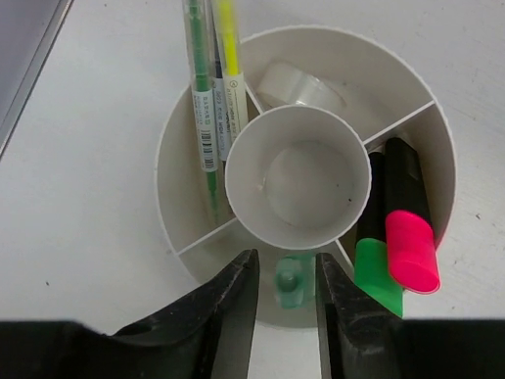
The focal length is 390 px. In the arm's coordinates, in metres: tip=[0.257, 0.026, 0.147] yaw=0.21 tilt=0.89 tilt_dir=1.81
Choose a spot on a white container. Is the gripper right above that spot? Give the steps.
White container: pixel (434, 135)
Where the gripper would land: (288, 256)
Error right in the picture ≈ 0.072 m
Error up in the picture ≈ 0.058 m
Picture right, in the arm's axes = (cos(yaw), sin(yaw)) = (cos(0.21), sin(0.21)) = (0.978, 0.208)
Picture up, in the arm's axes = (-sin(yaw), cos(yaw)) = (-0.208, 0.978)
Move = error right · picture right + error up · picture up = 0.072 · (0.978, 0.208) + 0.058 · (-0.208, 0.978) = (0.058, 0.072) m
Target = tip + move = (0.257, 0.026) + (0.058, 0.072) = (0.315, 0.098) m
Distance to move = √(0.058² + 0.072²) = 0.092 m
Lined up (within 0.02 m)? 0.092 ≥ 0.02, so no
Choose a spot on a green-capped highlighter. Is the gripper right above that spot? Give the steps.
Green-capped highlighter: pixel (376, 262)
Where the gripper would land: (288, 256)
Error right in the picture ≈ 0.039 m
Error up in the picture ≈ -0.004 m
Picture right, in the arm's axes = (cos(yaw), sin(yaw)) = (cos(0.21), sin(0.21)) = (0.978, 0.208)
Picture up, in the arm's axes = (-sin(yaw), cos(yaw)) = (-0.208, 0.978)
Move = error right · picture right + error up · picture up = 0.039 · (0.978, 0.208) + (-0.004) · (-0.208, 0.978) = (0.039, 0.004) m
Target = tip + move = (0.257, 0.026) + (0.039, 0.004) = (0.296, 0.030) m
Distance to move = √(0.039² + 0.004²) = 0.039 m
Lined up (within 0.02 m)? 0.039 ≥ 0.02, so no
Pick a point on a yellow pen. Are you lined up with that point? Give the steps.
Yellow pen: pixel (227, 58)
Where the gripper would land: (288, 256)
Error right in the picture ≈ -0.026 m
Error up in the picture ≈ 0.085 m
Picture right, in the arm's axes = (cos(yaw), sin(yaw)) = (cos(0.21), sin(0.21)) = (0.978, 0.208)
Picture up, in the arm's axes = (-sin(yaw), cos(yaw)) = (-0.208, 0.978)
Move = error right · picture right + error up · picture up = -0.026 · (0.978, 0.208) + 0.085 · (-0.208, 0.978) = (-0.043, 0.078) m
Target = tip + move = (0.257, 0.026) + (-0.043, 0.078) = (0.214, 0.104) m
Distance to move = √((-0.043)² + 0.078²) = 0.089 m
Lined up (within 0.02 m)? 0.089 ≥ 0.02, so no
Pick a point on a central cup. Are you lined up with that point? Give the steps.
Central cup: pixel (299, 179)
Where the gripper would land: (288, 256)
Error right in the picture ≈ 0.000 m
Error up in the picture ≈ 0.042 m
Picture right, in the arm's axes = (cos(yaw), sin(yaw)) = (cos(0.21), sin(0.21)) = (0.978, 0.208)
Picture up, in the arm's axes = (-sin(yaw), cos(yaw)) = (-0.208, 0.978)
Move = error right · picture right + error up · picture up = 0.000 · (0.978, 0.208) + 0.042 · (-0.208, 0.978) = (-0.009, 0.041) m
Target = tip + move = (0.257, 0.026) + (-0.009, 0.041) = (0.248, 0.067) m
Distance to move = √((-0.009)² + 0.041²) = 0.042 m
Lined up (within 0.02 m)? 0.042 ≥ 0.02, so no
